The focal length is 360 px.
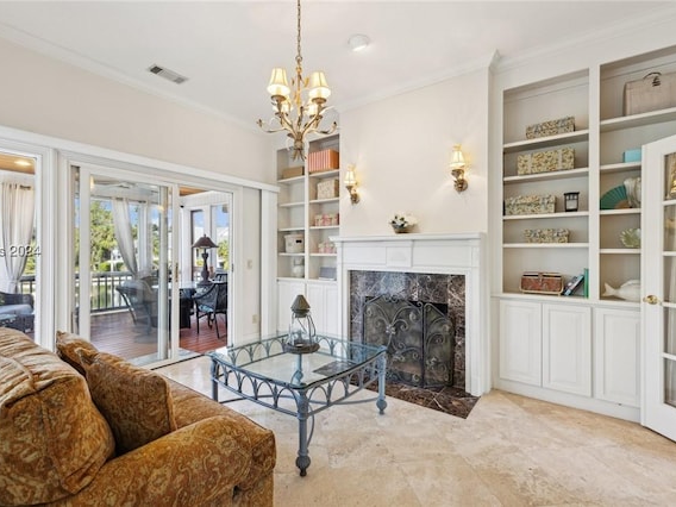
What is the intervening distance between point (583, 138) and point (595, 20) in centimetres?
85

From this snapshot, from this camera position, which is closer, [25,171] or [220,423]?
[220,423]

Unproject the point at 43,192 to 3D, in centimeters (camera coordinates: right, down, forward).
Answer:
(-242, -50, 286)

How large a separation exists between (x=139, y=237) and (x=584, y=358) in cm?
419

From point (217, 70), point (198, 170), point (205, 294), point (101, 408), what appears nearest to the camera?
point (101, 408)

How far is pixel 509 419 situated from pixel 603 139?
7.93 feet

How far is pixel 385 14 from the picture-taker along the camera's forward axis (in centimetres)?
257

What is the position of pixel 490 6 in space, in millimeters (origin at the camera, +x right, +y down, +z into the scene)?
(1061, -1719, 2511)

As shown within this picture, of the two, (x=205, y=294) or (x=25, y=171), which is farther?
(x=205, y=294)

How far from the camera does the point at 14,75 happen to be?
2.70 meters

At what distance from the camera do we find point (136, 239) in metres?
3.61

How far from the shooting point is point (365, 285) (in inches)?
150

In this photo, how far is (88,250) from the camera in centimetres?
319

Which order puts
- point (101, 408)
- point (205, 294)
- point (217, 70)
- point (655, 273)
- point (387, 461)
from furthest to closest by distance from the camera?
point (205, 294) → point (217, 70) → point (655, 273) → point (387, 461) → point (101, 408)

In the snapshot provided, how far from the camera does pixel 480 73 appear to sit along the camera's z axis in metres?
3.19

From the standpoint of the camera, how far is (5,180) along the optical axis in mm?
2718

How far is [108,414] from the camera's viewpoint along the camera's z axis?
47.5 inches

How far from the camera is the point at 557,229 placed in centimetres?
320

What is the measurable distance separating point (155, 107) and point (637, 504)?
471cm

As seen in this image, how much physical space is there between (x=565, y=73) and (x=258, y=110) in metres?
3.06

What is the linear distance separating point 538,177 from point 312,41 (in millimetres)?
2233

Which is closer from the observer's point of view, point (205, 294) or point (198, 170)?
point (198, 170)

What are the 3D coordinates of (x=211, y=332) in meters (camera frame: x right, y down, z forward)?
(-1.91, 1.19, 5.30)
